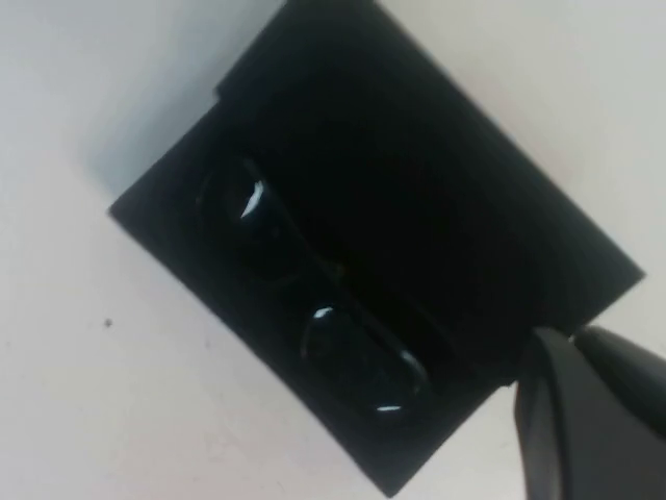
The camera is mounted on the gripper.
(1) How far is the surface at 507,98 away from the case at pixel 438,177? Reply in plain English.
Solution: roughly 75 mm
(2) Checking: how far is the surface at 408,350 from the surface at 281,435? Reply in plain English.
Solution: They're about 77 mm apart.
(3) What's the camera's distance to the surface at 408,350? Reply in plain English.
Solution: That's 256 mm.
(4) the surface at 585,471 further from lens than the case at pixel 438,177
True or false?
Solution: False
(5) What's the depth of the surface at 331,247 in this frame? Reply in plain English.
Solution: Its depth is about 258 mm.
